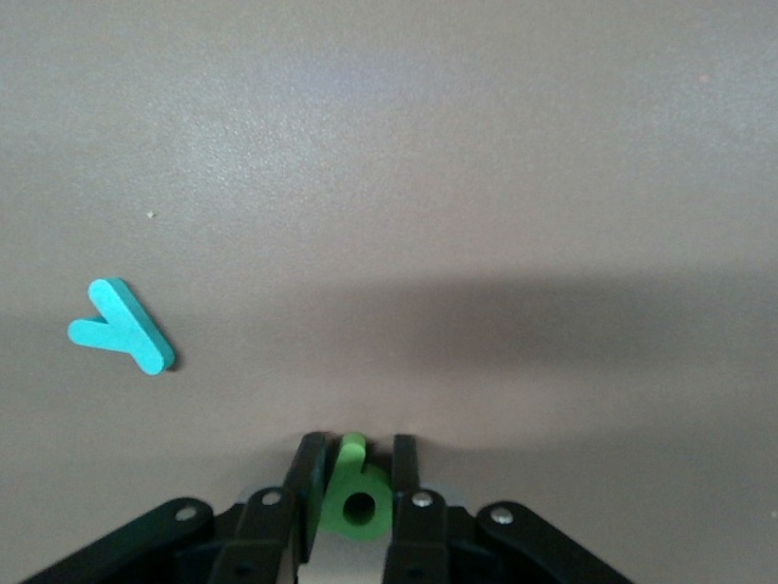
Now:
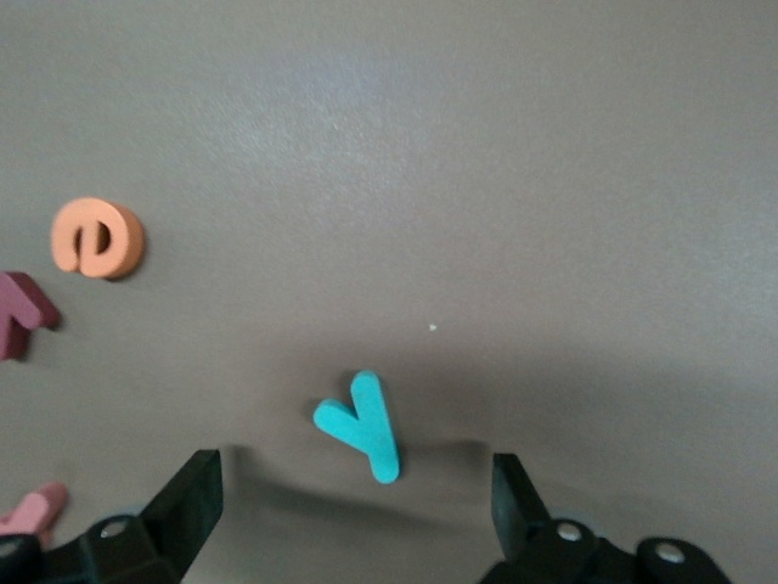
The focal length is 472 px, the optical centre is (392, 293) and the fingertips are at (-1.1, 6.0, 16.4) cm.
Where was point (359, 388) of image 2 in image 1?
[96, 294]
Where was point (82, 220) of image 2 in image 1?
out of view
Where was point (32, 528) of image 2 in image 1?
out of view
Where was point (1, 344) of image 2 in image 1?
out of view
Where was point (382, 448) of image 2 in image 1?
[140, 342]
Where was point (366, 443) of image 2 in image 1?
[124, 342]
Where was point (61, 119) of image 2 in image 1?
out of view
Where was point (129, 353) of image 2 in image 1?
out of view
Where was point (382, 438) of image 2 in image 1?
[136, 333]
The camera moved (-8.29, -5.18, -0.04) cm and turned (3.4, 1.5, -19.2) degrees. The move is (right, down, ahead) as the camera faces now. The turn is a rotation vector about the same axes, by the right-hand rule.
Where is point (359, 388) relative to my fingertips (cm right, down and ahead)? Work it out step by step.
In image 1: (96, 294)
Lens distortion: small
Corrected for the turn = (96, 294) rotated by (-3.4, -1.5, 19.2) degrees = (92, 221)
Disparity in x = 92 − 359 = -267 px
Pixels from centre = 92 − 392 = -300 px
Depth = (focal length × move right − pixels from centre × move ahead) ÷ disparity = (472 × (-8.29) − (-300) × (-0.04)) ÷ (-267) = (-3912.88 − 12) ÷ (-267) = -3924.88 ÷ (-267) = 14.7 cm
Right of the camera = (x − centre x) × depth ÷ focal length = (359 − 392) × 14.7 ÷ 472 = -1.0 cm
Down from the camera = (y − centre y) × depth ÷ focal length = (388 − 293) × 14.7 ÷ 472 = 3.0 cm
Offset = (right, down, depth) − fingertips = (-1.0, 3.0, 14.7) − (-1.1, 6.0, 16.4) = (0.1, -3.0, -1.7) cm
Would the fingertips close on that exact spot? no
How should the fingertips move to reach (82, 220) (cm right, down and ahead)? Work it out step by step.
In image 1: out of view, so can't triangulate
Depth ≈ 14.7 cm
Right of the camera = (x − centre x) × depth ÷ focal length = (82 − 392) × 14.7 ÷ 472 = -9.7 cm
Down from the camera = (y − centre y) × depth ÷ focal length = (220 − 293) × 14.7 ÷ 472 = -2.3 cm
Offset = (right, down, depth) − fingertips = (-9.7, -2.3, 14.7) − (-1.1, 6.0, 16.4) = (-8.6, -8.3, -1.7) cm
Would the fingertips close on that exact spot? no
